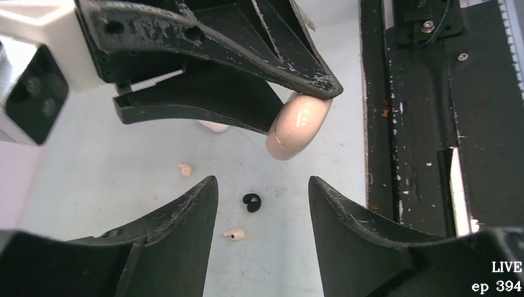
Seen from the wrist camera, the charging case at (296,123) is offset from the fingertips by 0.020 m right.
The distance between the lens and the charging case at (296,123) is 0.139 m.
